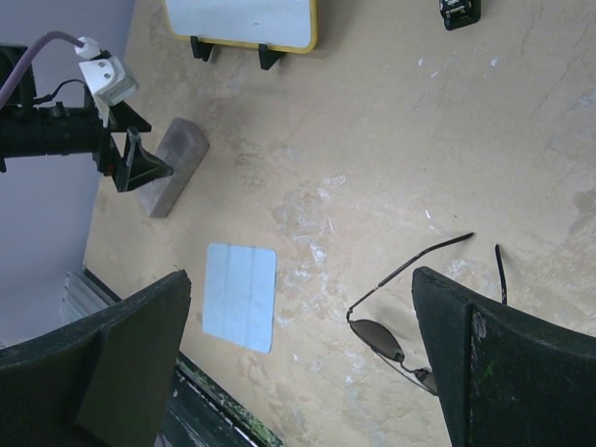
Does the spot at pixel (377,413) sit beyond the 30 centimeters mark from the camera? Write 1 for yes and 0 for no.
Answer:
1
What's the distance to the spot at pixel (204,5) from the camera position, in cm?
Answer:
about 52.9 centimeters
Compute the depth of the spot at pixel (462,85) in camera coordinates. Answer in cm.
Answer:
about 36.8 centimeters
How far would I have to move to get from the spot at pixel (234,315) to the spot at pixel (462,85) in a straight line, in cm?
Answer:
about 40.0 centimeters
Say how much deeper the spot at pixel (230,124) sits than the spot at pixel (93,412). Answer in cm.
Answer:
about 48.0 centimeters
